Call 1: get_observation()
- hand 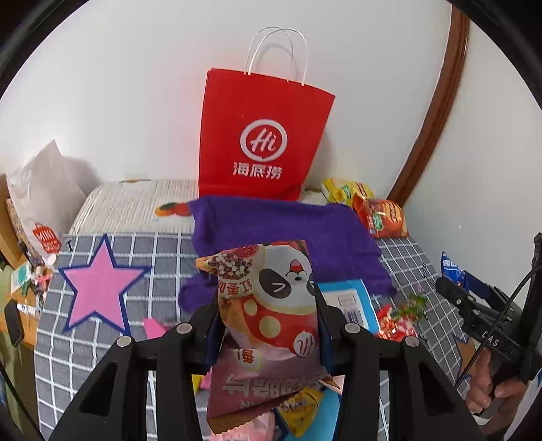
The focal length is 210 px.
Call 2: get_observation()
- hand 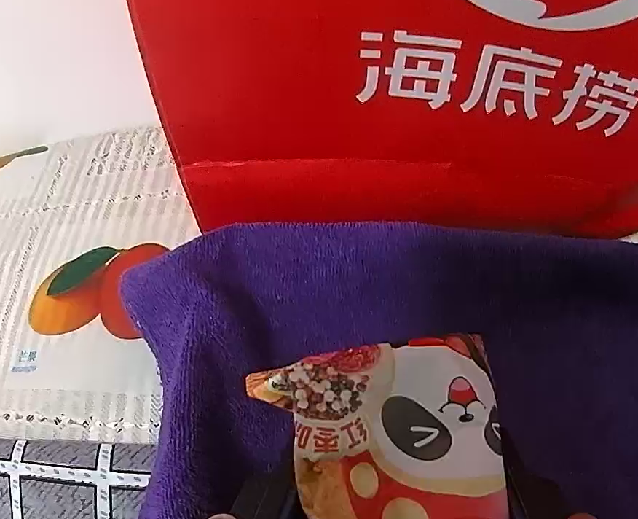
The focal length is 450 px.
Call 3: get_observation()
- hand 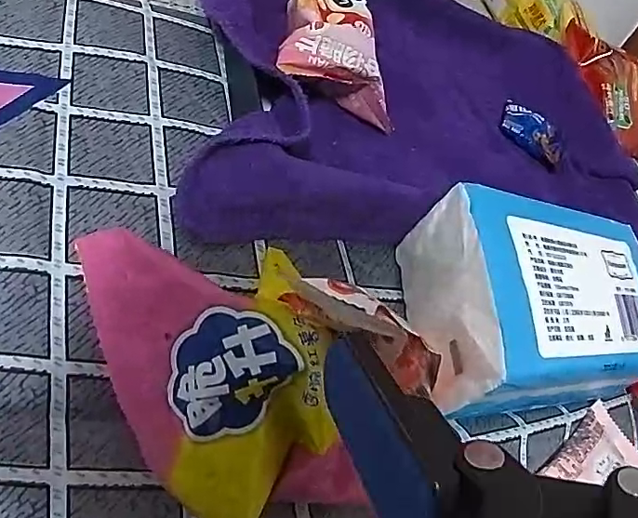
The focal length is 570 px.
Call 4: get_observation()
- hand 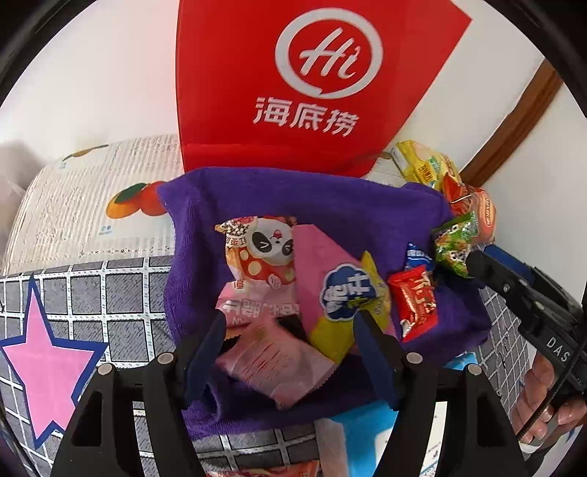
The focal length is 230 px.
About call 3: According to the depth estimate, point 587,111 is forty-four centimetres from the camera.
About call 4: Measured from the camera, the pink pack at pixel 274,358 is thirteen centimetres away.
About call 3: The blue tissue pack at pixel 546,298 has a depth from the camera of twenty-three centimetres.
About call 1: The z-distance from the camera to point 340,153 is fifty-four centimetres.
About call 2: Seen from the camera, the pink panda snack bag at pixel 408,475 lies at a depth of eight centimetres.
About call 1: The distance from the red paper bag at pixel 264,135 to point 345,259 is twenty-eight centimetres.
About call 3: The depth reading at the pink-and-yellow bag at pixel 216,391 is fifteen centimetres.
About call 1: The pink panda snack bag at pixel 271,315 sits eight centimetres from the camera.
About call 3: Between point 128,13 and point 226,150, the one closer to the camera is point 226,150.
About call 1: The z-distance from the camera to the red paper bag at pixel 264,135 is thirty-four centimetres.
